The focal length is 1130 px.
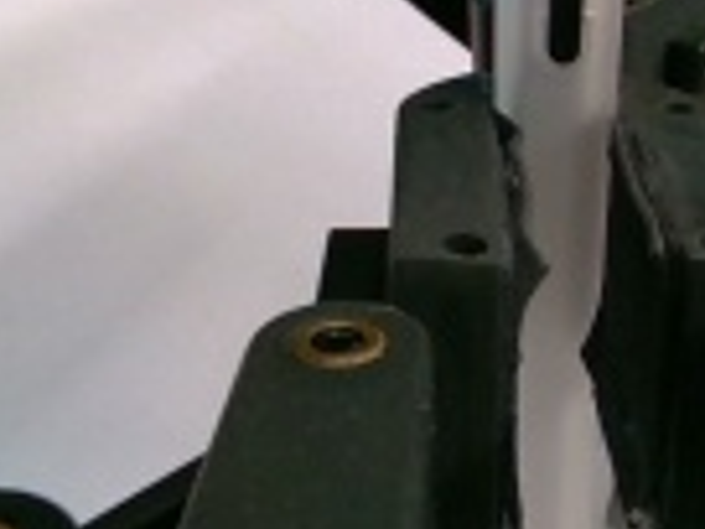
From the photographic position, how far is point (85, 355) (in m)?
0.30

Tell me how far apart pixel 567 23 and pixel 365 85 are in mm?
387

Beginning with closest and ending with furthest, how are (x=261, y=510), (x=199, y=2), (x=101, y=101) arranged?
(x=261, y=510) → (x=101, y=101) → (x=199, y=2)

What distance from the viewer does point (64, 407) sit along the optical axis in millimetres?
282

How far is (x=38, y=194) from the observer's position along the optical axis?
1.064 feet

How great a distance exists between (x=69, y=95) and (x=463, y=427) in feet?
0.98

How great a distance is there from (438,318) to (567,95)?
0.096ft

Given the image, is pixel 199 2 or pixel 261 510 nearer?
pixel 261 510

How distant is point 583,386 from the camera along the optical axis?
0.364ft

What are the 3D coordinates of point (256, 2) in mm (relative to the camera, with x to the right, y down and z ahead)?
(-40, -111, 477)

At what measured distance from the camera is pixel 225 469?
2.59 inches

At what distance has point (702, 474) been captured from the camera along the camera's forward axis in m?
0.08

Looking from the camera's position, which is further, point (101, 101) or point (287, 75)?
point (287, 75)

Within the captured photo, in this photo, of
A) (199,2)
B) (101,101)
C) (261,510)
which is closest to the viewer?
(261,510)

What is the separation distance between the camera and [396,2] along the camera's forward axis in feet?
1.83

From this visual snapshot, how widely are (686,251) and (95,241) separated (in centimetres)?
26.4

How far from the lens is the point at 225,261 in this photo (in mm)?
352

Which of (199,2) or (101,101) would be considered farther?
(199,2)

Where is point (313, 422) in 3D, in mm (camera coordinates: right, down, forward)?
(-2, 9, 69)

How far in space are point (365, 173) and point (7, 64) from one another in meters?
0.14

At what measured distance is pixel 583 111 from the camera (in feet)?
0.34

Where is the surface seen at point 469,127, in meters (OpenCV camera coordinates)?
(0.011, -0.013, 0.105)

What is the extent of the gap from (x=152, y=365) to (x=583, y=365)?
0.692 ft
